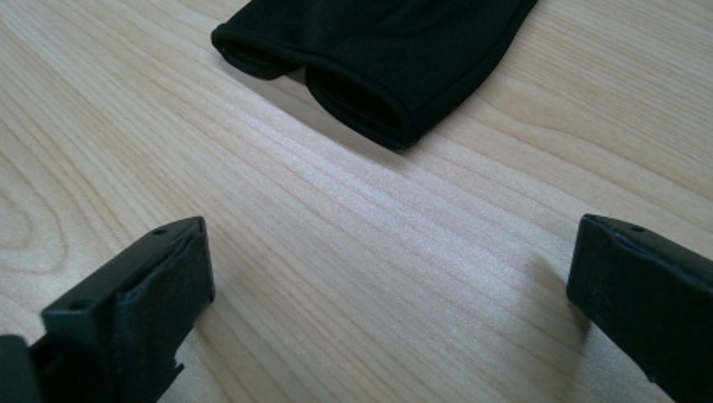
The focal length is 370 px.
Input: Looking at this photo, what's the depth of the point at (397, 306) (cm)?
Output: Around 9.4 cm.
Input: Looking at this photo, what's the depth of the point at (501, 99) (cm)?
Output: Around 12.6 cm.
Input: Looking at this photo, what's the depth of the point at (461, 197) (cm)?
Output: Around 10.9 cm.
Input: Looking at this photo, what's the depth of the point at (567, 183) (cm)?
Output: Around 11.1 cm.
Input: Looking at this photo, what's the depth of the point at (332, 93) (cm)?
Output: Around 11.9 cm.
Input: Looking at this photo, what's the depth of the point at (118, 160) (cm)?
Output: Around 11.4 cm.
